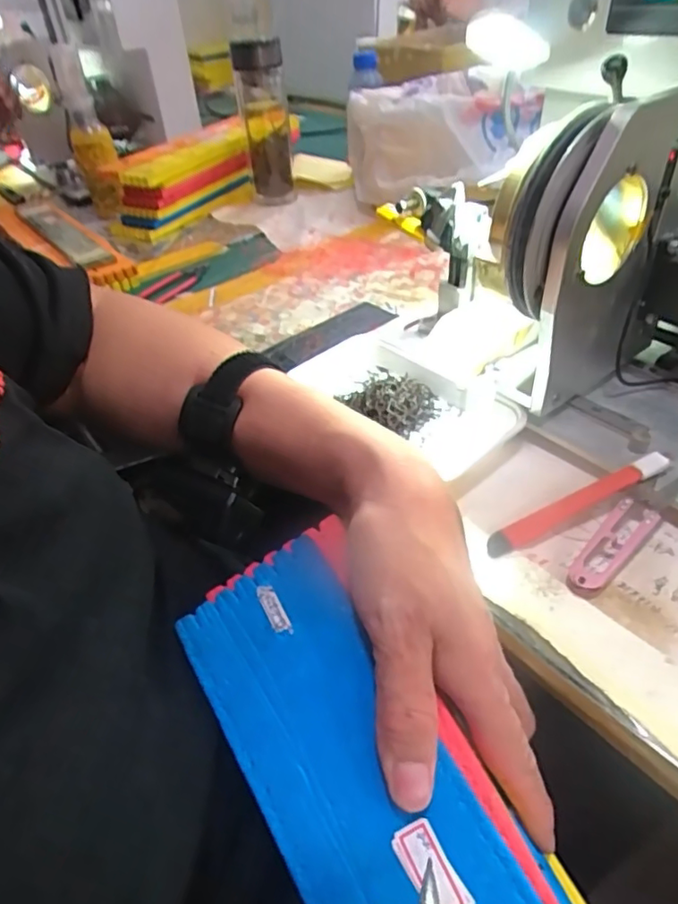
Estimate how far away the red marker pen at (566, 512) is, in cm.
35.1
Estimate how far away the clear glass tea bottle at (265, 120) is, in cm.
80.5
